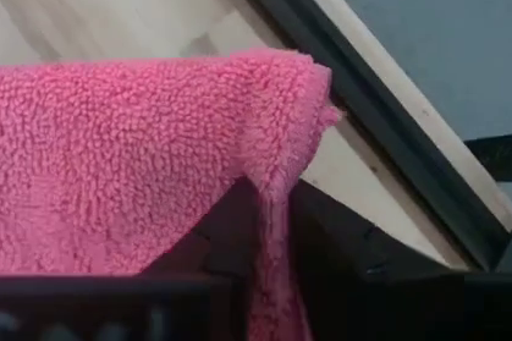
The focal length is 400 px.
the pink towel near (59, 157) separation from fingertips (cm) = 6.3
